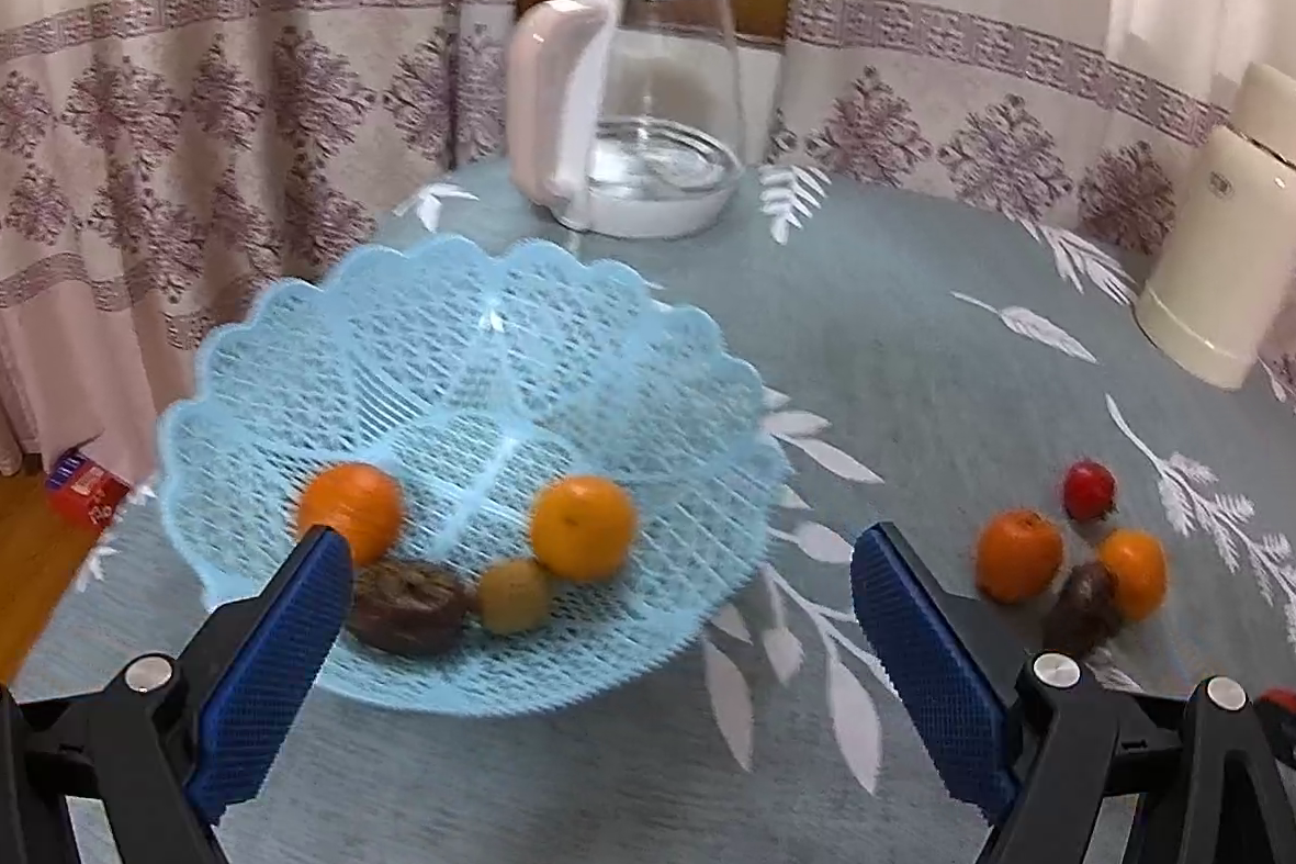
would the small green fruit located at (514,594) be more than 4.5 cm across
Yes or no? no
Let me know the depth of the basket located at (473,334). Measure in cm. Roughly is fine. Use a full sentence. Relative to the camera, the basket located at (473,334) sits at a depth of 31 cm.
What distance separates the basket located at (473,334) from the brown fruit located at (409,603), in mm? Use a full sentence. The basket located at (473,334) and the brown fruit located at (409,603) are 145 mm apart.
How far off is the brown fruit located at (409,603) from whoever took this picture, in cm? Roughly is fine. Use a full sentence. The brown fruit located at (409,603) has a depth from the camera of 19 cm.
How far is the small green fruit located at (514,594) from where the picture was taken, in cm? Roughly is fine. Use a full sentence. The distance from the camera to the small green fruit located at (514,594) is 20 cm.
